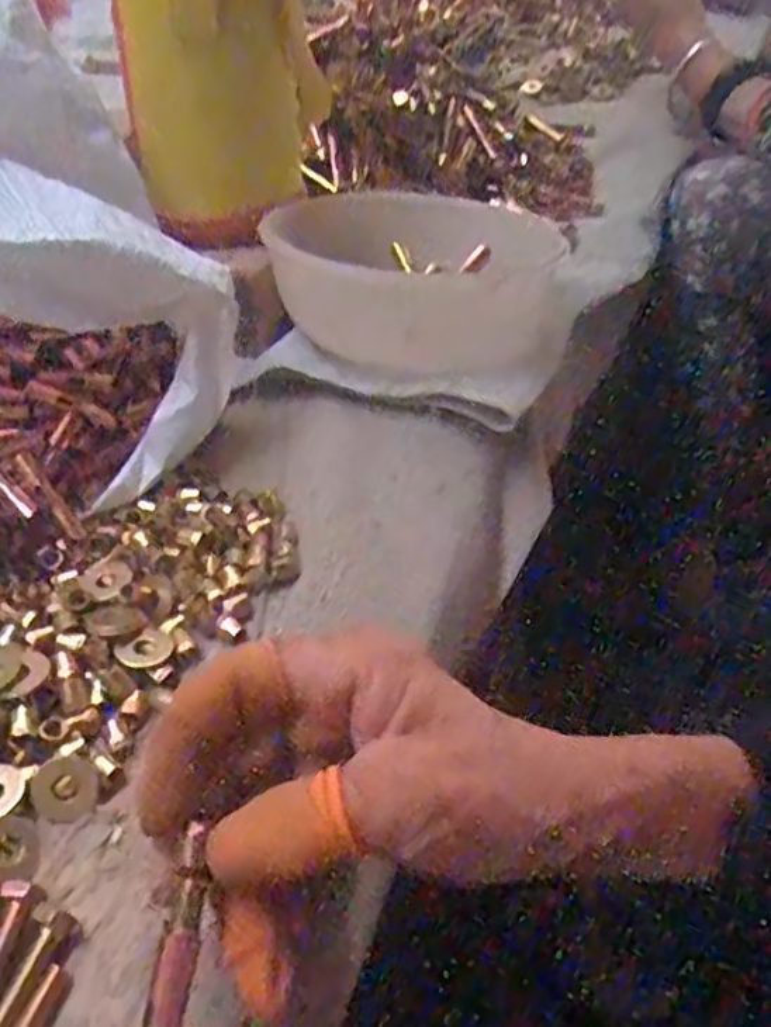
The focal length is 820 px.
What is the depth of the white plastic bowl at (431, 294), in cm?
45.3
